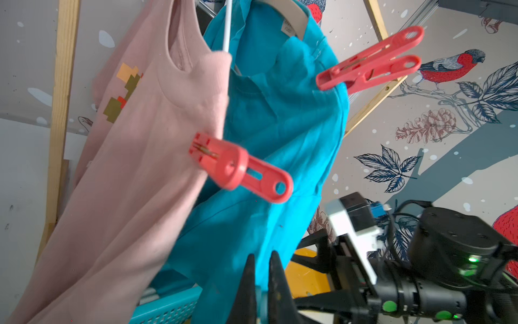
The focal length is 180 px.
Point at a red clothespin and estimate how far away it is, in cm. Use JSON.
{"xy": [373, 66], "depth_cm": 10.5}
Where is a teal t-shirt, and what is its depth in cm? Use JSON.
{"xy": [286, 119], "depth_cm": 14.0}
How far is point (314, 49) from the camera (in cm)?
14.2
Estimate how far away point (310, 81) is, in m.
0.134
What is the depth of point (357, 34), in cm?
69.2
